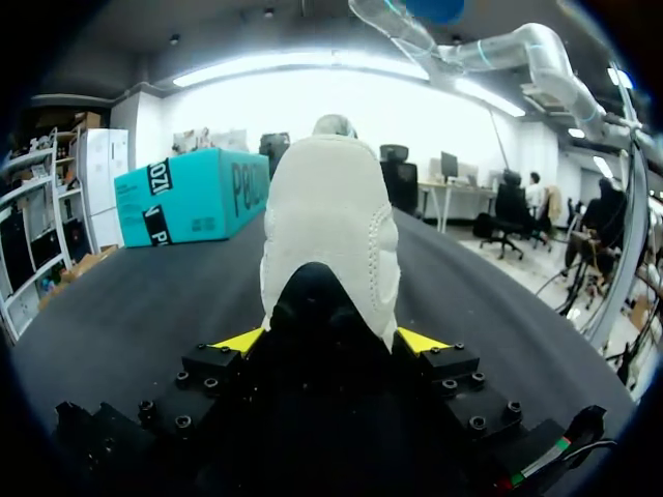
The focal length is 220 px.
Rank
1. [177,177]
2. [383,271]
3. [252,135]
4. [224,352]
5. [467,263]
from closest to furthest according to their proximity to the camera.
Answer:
[224,352]
[383,271]
[467,263]
[177,177]
[252,135]

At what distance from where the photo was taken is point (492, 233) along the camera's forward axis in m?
2.652

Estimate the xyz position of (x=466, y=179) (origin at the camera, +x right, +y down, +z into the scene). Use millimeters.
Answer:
(2057, -1142, 2756)

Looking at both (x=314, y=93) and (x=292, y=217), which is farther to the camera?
(x=314, y=93)

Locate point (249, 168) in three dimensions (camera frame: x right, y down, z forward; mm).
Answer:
(-189, -196, 446)

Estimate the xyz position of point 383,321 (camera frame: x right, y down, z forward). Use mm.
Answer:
(21, 28, 85)

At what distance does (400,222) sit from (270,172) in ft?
7.879

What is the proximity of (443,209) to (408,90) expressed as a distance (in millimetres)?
2019

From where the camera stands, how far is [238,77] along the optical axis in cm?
226.6

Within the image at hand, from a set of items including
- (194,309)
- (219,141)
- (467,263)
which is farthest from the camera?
(219,141)

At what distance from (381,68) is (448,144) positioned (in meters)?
1.604

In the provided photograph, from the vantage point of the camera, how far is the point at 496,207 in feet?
7.839

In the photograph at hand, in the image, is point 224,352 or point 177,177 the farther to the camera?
point 177,177

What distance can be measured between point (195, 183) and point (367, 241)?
1.119ft

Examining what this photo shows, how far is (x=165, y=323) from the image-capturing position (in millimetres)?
140

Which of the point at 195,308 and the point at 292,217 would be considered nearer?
the point at 292,217

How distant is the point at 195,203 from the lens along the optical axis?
12.24 inches

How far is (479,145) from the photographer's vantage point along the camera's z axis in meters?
2.891

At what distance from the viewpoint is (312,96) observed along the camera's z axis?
8.244 feet

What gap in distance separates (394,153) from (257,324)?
1.984 metres

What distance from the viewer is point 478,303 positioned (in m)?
0.167

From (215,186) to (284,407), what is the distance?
0.331 metres

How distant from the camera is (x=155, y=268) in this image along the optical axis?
0.776ft
